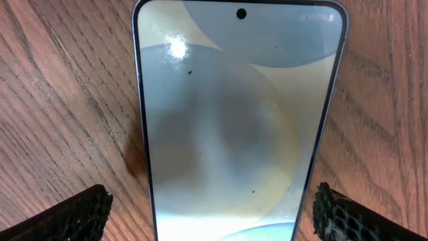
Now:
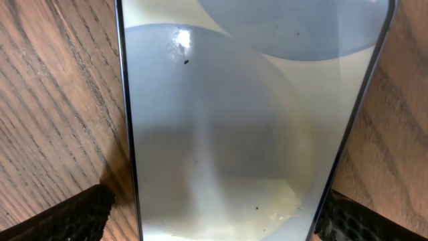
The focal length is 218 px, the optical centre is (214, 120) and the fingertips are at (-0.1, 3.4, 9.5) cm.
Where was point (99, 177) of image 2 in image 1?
[104, 179]
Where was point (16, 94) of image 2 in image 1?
[31, 114]
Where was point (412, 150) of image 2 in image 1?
[363, 132]
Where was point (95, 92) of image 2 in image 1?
[95, 107]
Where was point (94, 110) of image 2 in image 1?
[95, 122]
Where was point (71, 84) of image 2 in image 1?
[75, 101]
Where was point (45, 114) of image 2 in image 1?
[55, 129]
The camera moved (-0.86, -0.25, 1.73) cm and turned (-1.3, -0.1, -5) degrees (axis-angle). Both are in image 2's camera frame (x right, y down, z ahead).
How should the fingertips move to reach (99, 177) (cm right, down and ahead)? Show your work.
Same point in image 1: (104, 179)
Lens distortion: small
Corrected for the turn = (104, 179) rotated by (1.3, 0.1, 5) degrees = (101, 164)
Disparity in y = 164 - 177 = -13 px
Pixels from centre = 164 - 120 = 44 px
Depth = (focal length * move down - pixels from centre * move ahead) / disparity = (218 * (-0.25) - 44 * 1.73) / (-13) = (-54.5 - 76.12) / (-13) = -130.62 / (-13) = 10.0 cm
Right of the camera = (x - centre x) * depth / focal length = (99 - 214) * 10.0 / 218 = -5.3 cm
Down from the camera = (y - centre y) * depth / focal length = (177 - 120) * 10.0 / 218 = 2.6 cm
From the fingertips = (right, down, depth) - fingertips = (-5.3, 2.6, 10.0) - (-0.1, 3.4, 9.5) = (-5.2, -0.8, 0.5) cm
Between the fingers? no
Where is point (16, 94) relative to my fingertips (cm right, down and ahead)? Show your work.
Same point in image 1: (31, 114)
Lens distortion: small
Corrected for the turn = (31, 114) rotated by (1.3, 0.1, 5) degrees = (33, 93)
Disparity in x = 33 - 16 = 17 px
Pixels from centre = 33 - 214 = -181 px
Depth = (focal length * move right - pixels from centre * move ahead) / disparity = (218 * (-0.86) - (-181) * 1.73) / 17 = (-187.48 - (-313.13)) / 17 = 125.65 / 17 = 7.4 cm
Right of the camera = (x - centre x) * depth / focal length = (16 - 214) * 7.4 / 218 = -6.7 cm
Down from the camera = (y - centre y) * depth / focal length = (94 - 120) * 7.4 / 218 = -0.9 cm
From the fingertips = (right, down, depth) - fingertips = (-6.7, -0.9, 7.4) - (-0.1, 3.4, 9.5) = (-6.6, -4.3, -2.1) cm
Between the fingers? no
